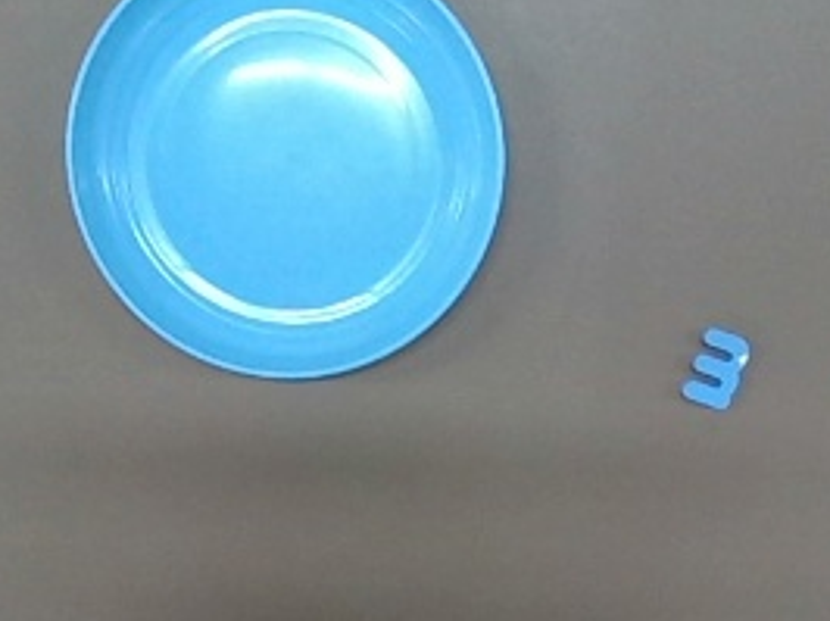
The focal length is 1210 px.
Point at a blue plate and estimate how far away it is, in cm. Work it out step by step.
Position in the image: (285, 129)
Opposite edges: (132, 307), (439, 0)
Size in the image = √((439 − 132)² + (307 − 0)²) = 434 px
Actual size ≈ 19.7 cm
Distance = focal length × actual size ÷ size in the image = 1210 × 19.7 ÷ 434 = 54.9 cm
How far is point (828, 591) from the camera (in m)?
0.620
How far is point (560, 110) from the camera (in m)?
0.565
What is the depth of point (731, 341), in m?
0.587
